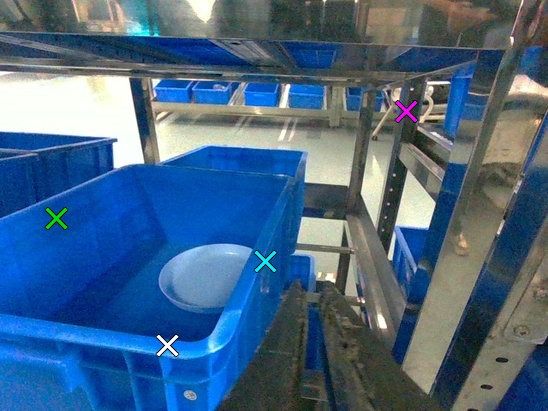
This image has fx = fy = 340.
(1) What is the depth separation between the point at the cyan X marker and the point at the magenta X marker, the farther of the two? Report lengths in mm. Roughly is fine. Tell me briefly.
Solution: About 527 mm.
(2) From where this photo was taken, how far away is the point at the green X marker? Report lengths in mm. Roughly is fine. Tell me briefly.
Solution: About 493 mm.
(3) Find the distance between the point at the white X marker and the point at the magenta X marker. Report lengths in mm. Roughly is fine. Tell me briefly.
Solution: Straight line: 864 mm.
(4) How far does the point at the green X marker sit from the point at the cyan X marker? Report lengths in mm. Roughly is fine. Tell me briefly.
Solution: My estimate is 329 mm.
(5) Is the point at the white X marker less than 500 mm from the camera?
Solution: Yes
